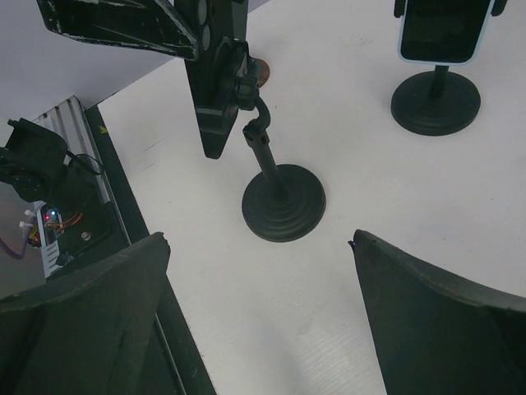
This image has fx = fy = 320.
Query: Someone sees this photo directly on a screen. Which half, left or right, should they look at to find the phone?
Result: Right.
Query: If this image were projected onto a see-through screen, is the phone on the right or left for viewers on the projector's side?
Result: Right.
